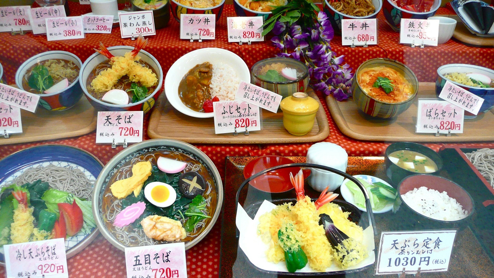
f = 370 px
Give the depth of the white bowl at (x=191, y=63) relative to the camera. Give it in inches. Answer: about 35.6in
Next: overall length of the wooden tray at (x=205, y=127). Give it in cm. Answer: about 39.6cm
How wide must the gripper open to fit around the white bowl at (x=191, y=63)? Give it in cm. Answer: about 19.1cm
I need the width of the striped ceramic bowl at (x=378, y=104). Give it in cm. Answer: about 14.2cm
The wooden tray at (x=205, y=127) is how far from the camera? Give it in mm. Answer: about 831mm
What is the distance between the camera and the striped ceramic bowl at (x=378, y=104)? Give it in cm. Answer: about 80.2cm
